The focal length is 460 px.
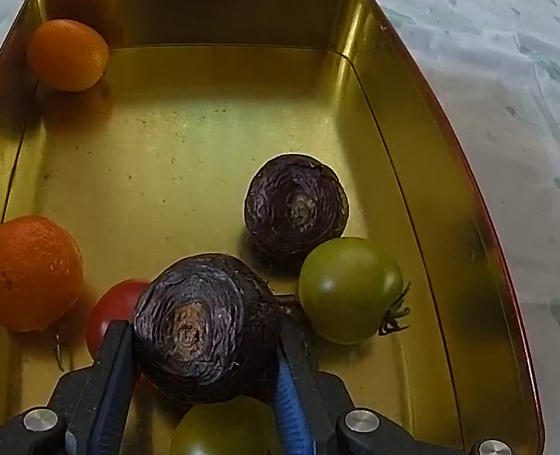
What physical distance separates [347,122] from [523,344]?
14.2 cm

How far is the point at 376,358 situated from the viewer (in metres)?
0.16

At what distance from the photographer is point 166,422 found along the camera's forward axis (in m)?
0.14

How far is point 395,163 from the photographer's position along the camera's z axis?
21.0 cm

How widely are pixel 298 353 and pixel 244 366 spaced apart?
1.3 centimetres

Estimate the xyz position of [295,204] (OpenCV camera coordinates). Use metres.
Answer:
(0.005, -0.008, 0.161)

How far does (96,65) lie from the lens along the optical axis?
19.4cm

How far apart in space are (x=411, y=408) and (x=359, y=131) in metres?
0.13

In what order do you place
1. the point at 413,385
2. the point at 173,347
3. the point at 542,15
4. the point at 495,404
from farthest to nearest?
the point at 542,15 > the point at 413,385 > the point at 495,404 > the point at 173,347

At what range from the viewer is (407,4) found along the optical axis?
31.1 centimetres

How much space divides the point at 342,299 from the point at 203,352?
0.173 ft

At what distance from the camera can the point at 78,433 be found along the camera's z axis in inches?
2.73

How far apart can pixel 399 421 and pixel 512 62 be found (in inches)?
10.76

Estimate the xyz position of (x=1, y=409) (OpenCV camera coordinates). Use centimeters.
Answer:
(-9.0, 6.3, 12.4)

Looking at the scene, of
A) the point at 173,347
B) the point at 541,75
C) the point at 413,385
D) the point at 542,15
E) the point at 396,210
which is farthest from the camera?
the point at 542,15

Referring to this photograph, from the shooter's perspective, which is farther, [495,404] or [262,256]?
[262,256]

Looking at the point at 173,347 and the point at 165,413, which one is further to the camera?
the point at 165,413

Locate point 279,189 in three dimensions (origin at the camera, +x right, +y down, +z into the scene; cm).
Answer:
(0.0, -1.3, 16.1)

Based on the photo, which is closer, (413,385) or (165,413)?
(165,413)

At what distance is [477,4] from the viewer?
0.34 metres

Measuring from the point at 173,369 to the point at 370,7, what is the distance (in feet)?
0.64

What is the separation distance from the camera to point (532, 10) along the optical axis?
373 millimetres

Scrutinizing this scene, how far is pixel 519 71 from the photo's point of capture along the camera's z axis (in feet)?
0.96
